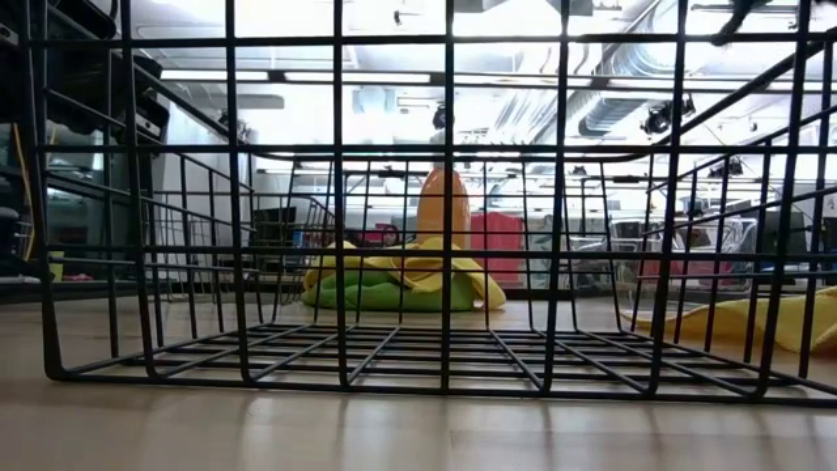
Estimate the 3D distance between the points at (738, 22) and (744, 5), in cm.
2.2
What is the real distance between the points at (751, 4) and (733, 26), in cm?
3.7
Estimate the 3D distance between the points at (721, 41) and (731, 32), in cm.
1.1
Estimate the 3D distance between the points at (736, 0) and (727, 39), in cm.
3.9
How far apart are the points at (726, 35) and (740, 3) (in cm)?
3.4
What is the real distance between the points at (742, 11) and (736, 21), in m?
0.010
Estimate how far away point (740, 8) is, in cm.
44.2
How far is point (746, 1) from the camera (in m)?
0.447
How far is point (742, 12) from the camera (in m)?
0.437
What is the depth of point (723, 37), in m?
0.456
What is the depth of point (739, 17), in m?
0.441
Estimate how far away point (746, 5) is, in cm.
44.9
